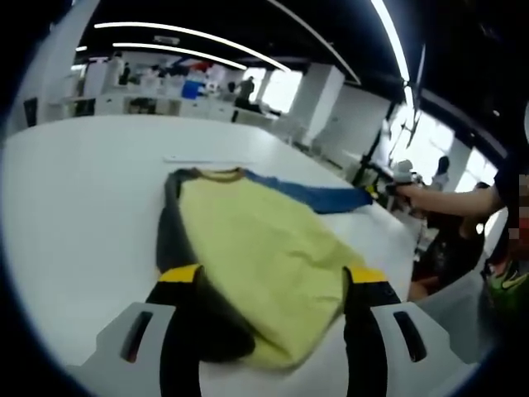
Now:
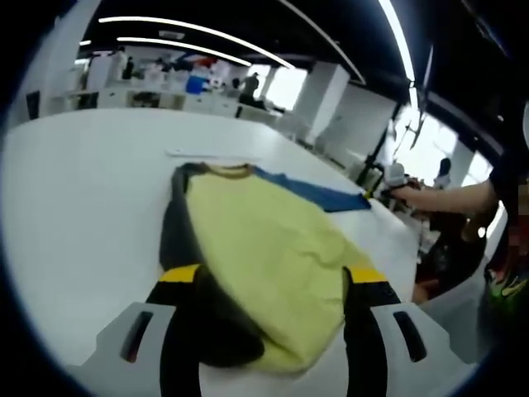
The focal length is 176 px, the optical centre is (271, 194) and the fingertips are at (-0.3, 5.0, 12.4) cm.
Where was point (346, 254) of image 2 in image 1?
[338, 254]
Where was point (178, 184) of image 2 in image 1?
[171, 190]
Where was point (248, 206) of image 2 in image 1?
[239, 209]
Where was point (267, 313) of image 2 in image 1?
[259, 312]
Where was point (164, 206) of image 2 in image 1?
[158, 211]
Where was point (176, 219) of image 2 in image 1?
[170, 223]
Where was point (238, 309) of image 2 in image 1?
[231, 308]
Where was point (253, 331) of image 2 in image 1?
[246, 329]
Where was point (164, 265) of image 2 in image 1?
[161, 267]
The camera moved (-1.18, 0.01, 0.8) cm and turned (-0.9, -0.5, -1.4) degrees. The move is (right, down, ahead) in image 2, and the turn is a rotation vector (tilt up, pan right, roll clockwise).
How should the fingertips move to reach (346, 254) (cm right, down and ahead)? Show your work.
Match in image 1: (338, 254)
Lens distortion: too large to triangulate
Depth: about 26.3 cm
Right of the camera: about 12.6 cm
Down from the camera: about 10.0 cm
Offset = (right, down, depth) - fingertips = (12.6, 10.0, 26.3) - (-0.3, 5.0, 12.4) = (12.9, 5.0, 13.9) cm
Is that point where the fingertips would close? no
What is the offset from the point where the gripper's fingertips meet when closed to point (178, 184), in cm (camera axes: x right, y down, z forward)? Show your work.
Match in image 1: (171, 190)
Lens distortion: too large to triangulate
Depth: about 26.2 cm
Right of the camera: about -15.4 cm
Down from the camera: about -1.6 cm
Offset = (right, down, depth) - fingertips = (-15.4, -1.6, 26.2) - (-0.3, 5.0, 12.4) = (-15.1, -6.6, 13.8) cm
Is that point where the fingertips would close? no
